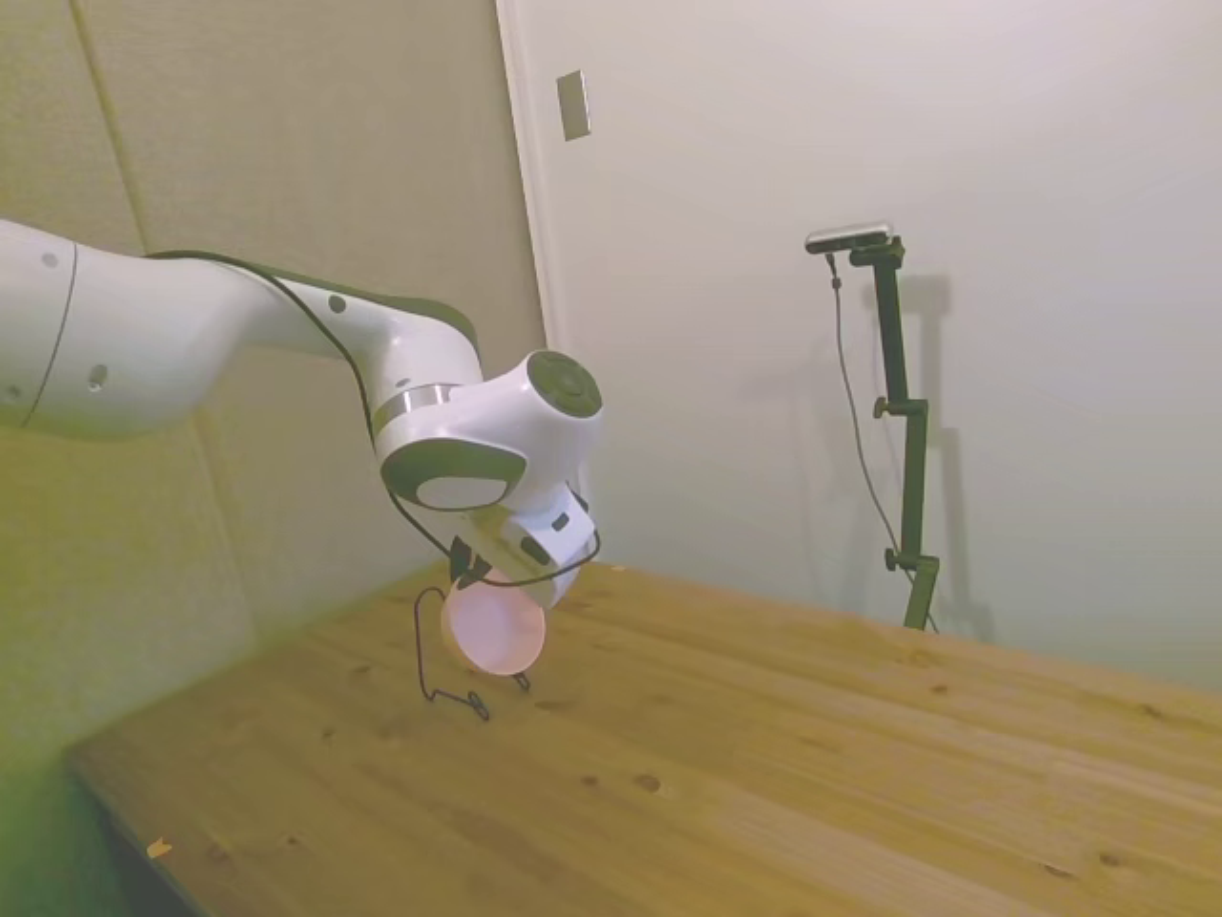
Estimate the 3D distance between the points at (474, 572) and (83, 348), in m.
0.459
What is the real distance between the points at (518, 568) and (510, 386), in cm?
22.9
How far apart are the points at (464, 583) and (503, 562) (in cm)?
9.7
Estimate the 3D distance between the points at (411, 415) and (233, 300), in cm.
14.0
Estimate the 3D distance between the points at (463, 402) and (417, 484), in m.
0.071
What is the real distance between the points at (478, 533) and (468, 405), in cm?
20.9
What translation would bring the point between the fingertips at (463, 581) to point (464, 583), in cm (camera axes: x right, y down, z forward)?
0.6, -0.2, -2.2
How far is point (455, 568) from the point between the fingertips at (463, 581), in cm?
3.4
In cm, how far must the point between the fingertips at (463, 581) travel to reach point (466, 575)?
3.6
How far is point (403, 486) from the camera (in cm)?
56.8
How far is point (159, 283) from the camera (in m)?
0.435
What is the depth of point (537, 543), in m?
0.671
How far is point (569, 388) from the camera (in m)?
0.586
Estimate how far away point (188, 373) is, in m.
0.437
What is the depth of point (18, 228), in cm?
39.4
